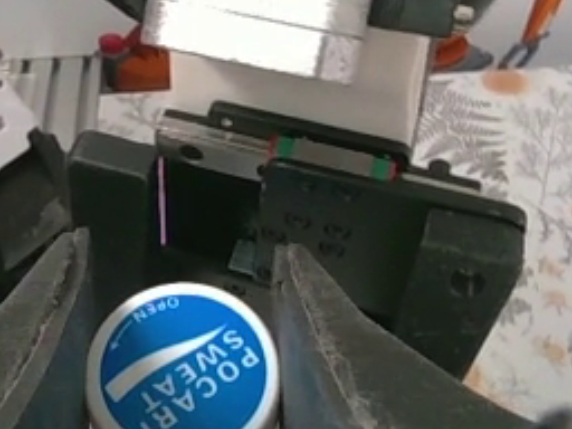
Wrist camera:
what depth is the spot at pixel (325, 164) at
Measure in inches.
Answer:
Looking through the camera, the spot at pixel (325, 164) is about 8.1 inches away.
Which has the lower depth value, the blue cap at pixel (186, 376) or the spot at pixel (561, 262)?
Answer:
Out of the blue cap at pixel (186, 376) and the spot at pixel (561, 262), closest to the camera is the blue cap at pixel (186, 376).
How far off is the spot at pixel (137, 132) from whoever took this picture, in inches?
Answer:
The depth of the spot at pixel (137, 132) is 29.9 inches.
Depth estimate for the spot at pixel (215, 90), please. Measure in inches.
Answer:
The depth at the spot at pixel (215, 90) is 8.4 inches.
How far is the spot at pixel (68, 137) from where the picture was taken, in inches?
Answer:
The spot at pixel (68, 137) lies at roughly 29.8 inches from the camera.
